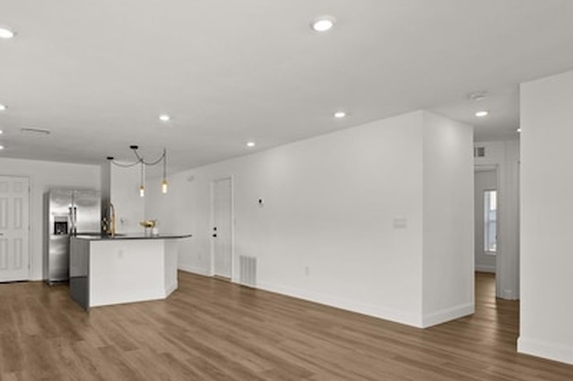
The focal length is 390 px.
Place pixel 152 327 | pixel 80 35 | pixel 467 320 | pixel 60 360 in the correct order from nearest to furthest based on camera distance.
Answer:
pixel 80 35
pixel 60 360
pixel 152 327
pixel 467 320

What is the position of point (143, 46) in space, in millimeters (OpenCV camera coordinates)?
(-1117, -1109, 2946)

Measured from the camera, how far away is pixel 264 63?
3.41m

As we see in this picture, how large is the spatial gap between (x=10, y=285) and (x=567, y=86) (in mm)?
8934

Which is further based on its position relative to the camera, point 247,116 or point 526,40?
point 247,116

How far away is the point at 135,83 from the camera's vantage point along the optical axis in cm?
370

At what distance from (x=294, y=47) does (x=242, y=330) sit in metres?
3.11

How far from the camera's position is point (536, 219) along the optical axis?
4.16 meters

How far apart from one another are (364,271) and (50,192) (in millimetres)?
6138

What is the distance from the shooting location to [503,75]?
4.02m

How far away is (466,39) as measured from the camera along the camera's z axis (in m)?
3.21

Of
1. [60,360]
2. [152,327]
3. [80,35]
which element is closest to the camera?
[80,35]

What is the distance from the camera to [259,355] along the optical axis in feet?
11.9

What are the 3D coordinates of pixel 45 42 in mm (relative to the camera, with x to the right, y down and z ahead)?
(-1820, -1114, 2749)

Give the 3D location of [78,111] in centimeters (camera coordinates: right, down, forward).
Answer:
(-256, -97, 448)

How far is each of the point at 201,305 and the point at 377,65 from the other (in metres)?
4.04

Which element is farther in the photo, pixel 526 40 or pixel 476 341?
pixel 476 341

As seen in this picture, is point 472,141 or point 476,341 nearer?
point 476,341

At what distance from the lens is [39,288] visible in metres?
6.65

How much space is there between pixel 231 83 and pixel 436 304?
146 inches

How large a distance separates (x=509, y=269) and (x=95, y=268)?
258 inches

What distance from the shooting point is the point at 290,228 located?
6739 mm

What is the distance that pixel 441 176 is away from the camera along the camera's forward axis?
5401mm
